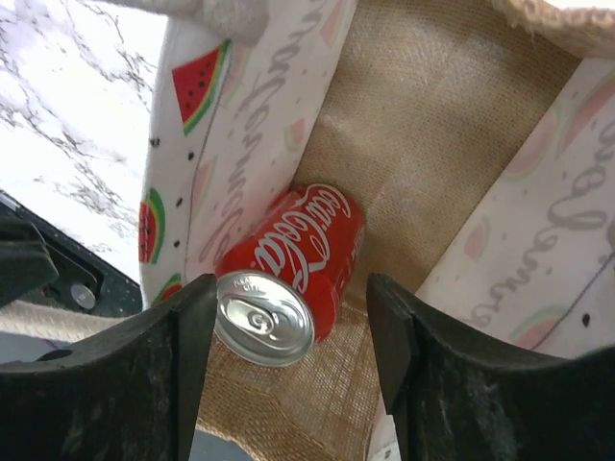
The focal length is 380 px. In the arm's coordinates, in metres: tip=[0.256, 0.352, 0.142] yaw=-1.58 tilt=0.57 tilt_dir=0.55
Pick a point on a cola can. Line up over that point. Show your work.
Cola can: pixel (284, 276)
Going straight down, the gripper lands at: (330, 226)
Offset right in the picture ≈ -0.008 m
Offset up in the picture ≈ -0.007 m
Picture right, in the arm's axes = (cos(yaw), sin(yaw)) = (cos(-1.58), sin(-1.58)) = (-0.009, -1.000)
Picture up, in the arm's axes = (-sin(yaw), cos(yaw)) = (1.000, -0.009)
Move = offset right × picture right + offset up × picture up = -0.008 × (-0.009, -1.000) + (-0.007) × (1.000, -0.009) = (-0.007, 0.008) m
Target = tip + move = (0.256, 0.352) + (-0.007, 0.008) = (0.249, 0.360) m
Distance to move = √((-0.007)² + 0.008²) = 0.011 m
Lined up before moving (within 0.02 m)? 0.011 < 0.02, so yes
